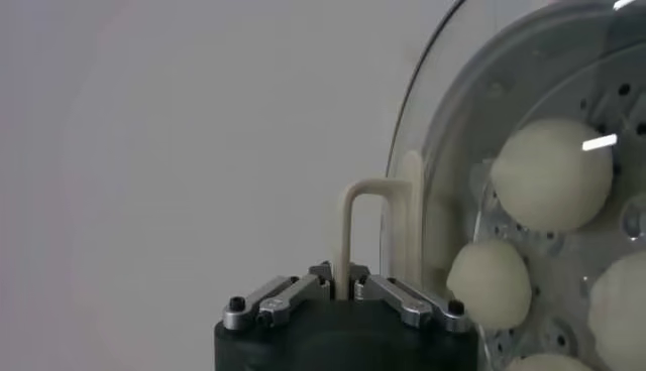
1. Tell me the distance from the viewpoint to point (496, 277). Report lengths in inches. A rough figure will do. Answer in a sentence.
Along the camera's viewing axis, point (496, 277) is 10 inches out.
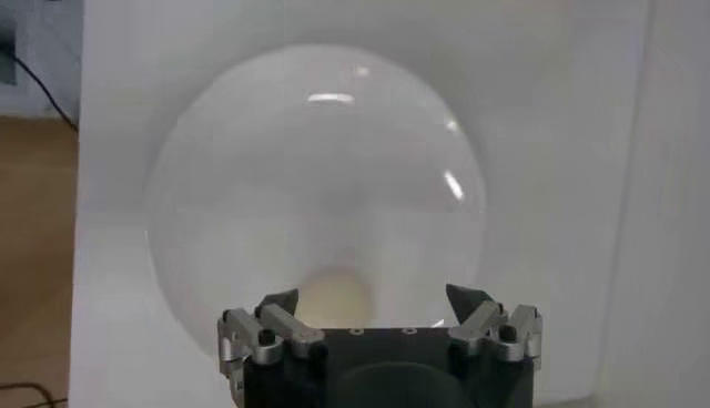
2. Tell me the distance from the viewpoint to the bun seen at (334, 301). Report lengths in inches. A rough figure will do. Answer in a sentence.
Along the camera's viewing axis, the bun seen at (334, 301) is 14 inches out.
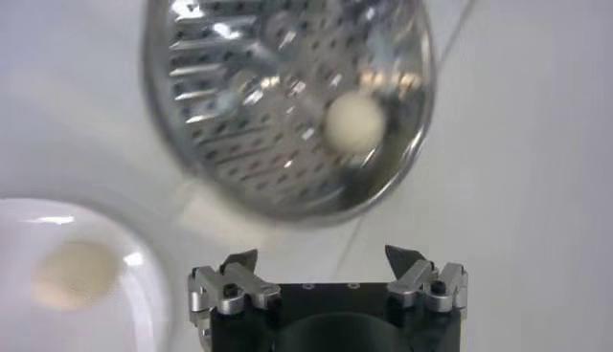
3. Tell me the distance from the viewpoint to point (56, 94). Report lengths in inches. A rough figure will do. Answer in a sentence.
Along the camera's viewing axis, point (56, 94) is 15 inches out.
